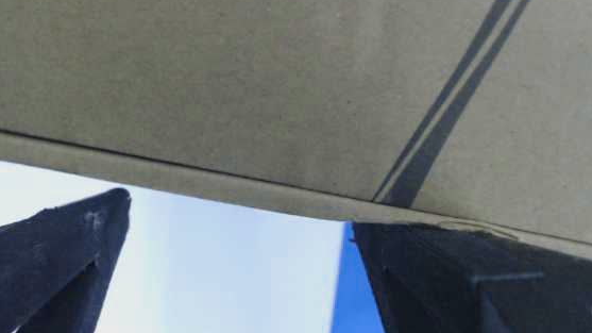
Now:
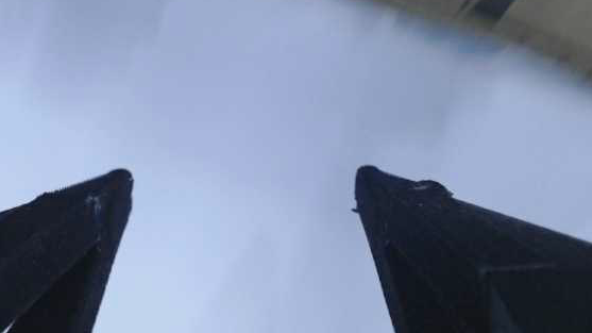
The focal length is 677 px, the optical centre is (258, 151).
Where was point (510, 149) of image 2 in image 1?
[240, 241]
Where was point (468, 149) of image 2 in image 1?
[209, 249]
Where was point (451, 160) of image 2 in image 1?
[200, 259]
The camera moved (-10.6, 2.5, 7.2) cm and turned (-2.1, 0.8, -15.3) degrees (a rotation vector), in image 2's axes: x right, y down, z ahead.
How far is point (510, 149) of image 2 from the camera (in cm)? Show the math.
Same point in image 1: (240, 241)
Lens distortion: small
With the camera's turn undone = (240, 241) rotated by (2.1, -0.8, 15.3) degrees = (211, 207)
Disparity in x = 211 − 510 = -299 px
Pixels from centre = 211 − 258 = -47 px
Depth = (focal length × move right − pixels from centre × move ahead) / disparity = (677 × (-10.6) − (-47) × 7.2) / (-299) = (-7176.2 − (-338.4)) / (-299) = -6837.8 / (-299) = 22.9 cm
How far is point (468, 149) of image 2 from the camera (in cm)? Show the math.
Same point in image 1: (209, 249)
Lens distortion: small
With the camera's turn undone = (209, 249) rotated by (2.1, -0.8, 15.3) degrees = (179, 207)
Disparity in x = 179 − 468 = -289 px
Pixels from centre = 179 − 258 = -79 px
Depth = (focal length × move right − pixels from centre × move ahead) / disparity = (677 × (-10.6) − (-79) × 7.2) / (-289) = (-7176.2 − (-568.8)) / (-289) = -6607.4 / (-289) = 22.9 cm
